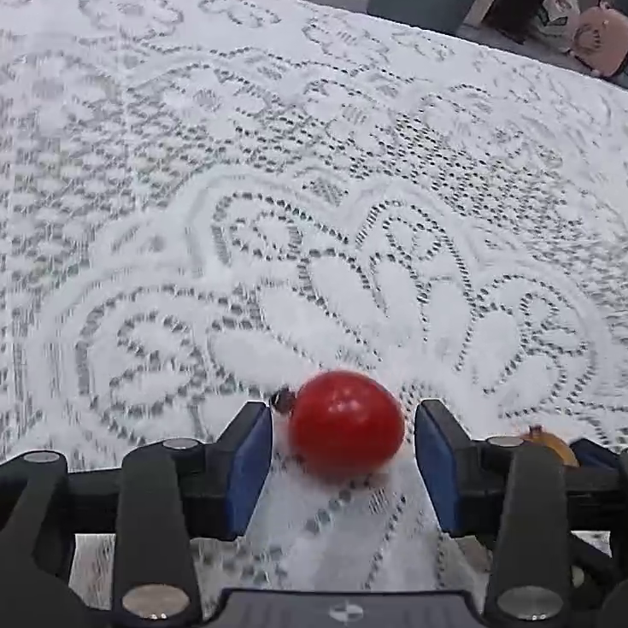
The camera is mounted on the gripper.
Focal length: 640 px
Can the hand, opened 20mm, get around the small red tomato? Yes or no?
=> no
